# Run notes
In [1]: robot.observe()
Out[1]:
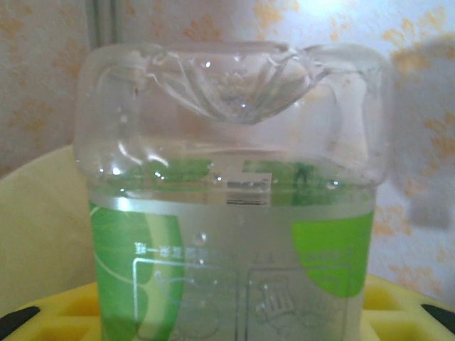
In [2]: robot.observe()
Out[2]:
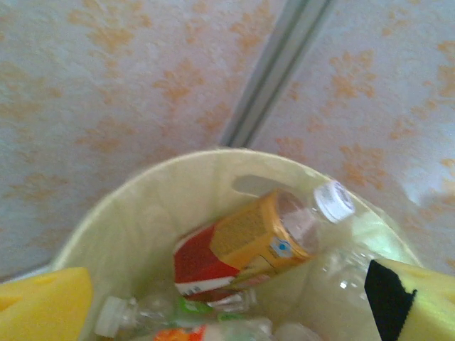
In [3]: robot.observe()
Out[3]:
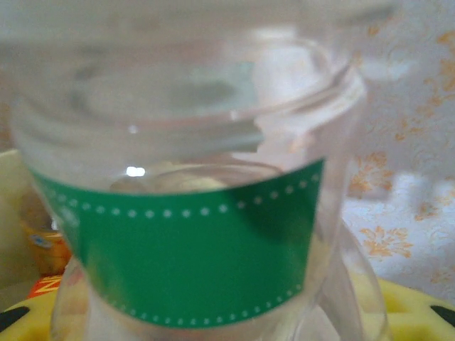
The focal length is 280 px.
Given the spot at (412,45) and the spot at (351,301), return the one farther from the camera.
spot at (412,45)
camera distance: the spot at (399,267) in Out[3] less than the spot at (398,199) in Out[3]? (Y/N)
N
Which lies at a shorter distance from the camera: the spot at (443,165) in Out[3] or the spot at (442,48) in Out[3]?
spot at (442,48) in Out[3]
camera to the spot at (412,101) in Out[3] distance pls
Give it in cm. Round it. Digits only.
22
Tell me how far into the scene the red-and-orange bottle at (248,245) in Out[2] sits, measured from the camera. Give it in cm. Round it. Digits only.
23
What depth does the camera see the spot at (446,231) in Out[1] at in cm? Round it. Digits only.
30
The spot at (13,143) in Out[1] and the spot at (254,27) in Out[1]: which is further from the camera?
spot at (13,143) in Out[1]
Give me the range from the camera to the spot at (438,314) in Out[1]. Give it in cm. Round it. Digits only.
6
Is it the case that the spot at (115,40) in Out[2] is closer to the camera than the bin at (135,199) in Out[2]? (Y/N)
N
